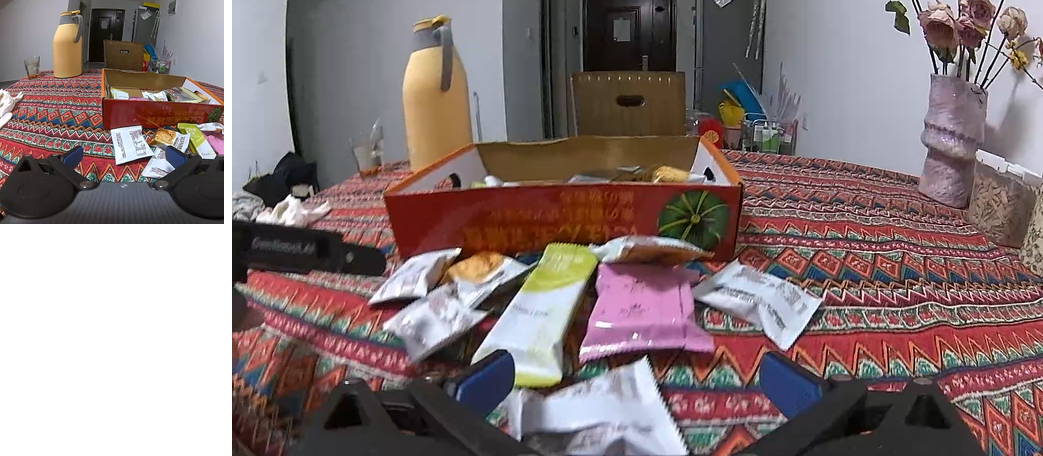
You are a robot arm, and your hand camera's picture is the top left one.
Prompt: distance camera the yellow thermos at (x=67, y=48)
Options: 45 centimeters | 22 centimeters
Response: 45 centimeters

Prompt: If I'm looking through this camera, how far away is the patterned tablecloth at (x=61, y=106)?
Options: 31 centimeters | 57 centimeters | 9 centimeters | 17 centimeters
Response: 31 centimeters

Prompt: What's the actual width across the white packet at (x=131, y=145), in cm? No need to be exact.
Response: 6 centimeters

Prompt: Camera distance of the pink packet at (x=219, y=145)?
Options: 22 centimeters | 54 centimeters | 34 centimeters | 14 centimeters
Response: 22 centimeters

Prompt: Of the white packet at (x=131, y=145) and the orange cardboard box at (x=161, y=113), which is a longer way from the camera?
Options: the white packet | the orange cardboard box
Response: the orange cardboard box

